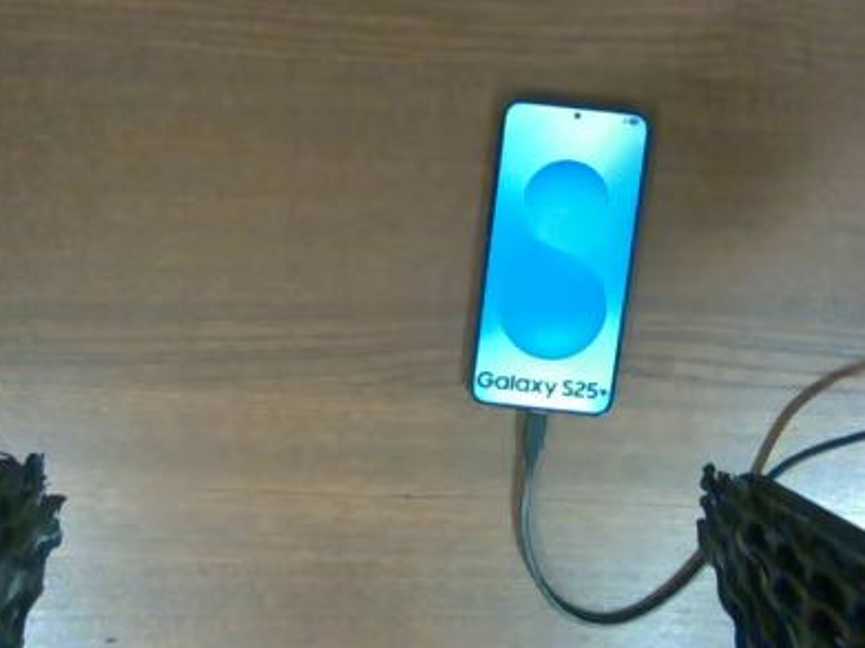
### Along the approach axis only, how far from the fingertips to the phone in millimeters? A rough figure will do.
271 mm.

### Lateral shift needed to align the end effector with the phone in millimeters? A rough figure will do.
Right 89 mm.

